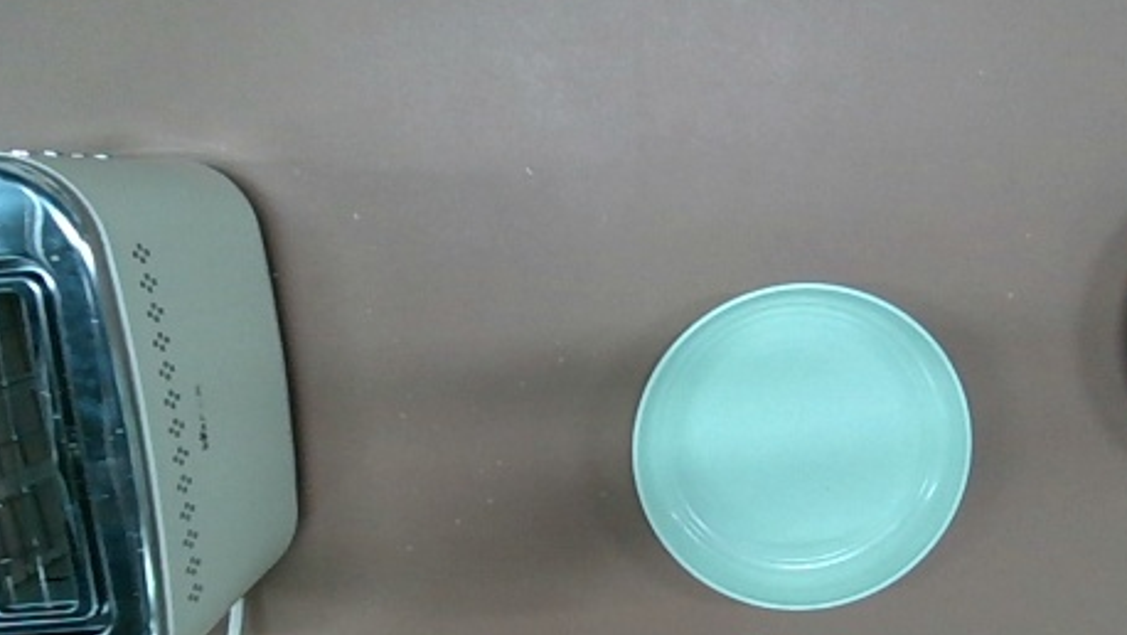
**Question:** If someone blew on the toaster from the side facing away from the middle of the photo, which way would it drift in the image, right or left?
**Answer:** right

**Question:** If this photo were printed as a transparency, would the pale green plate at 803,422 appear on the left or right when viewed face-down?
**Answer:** left

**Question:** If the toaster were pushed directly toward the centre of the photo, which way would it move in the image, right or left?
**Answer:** right

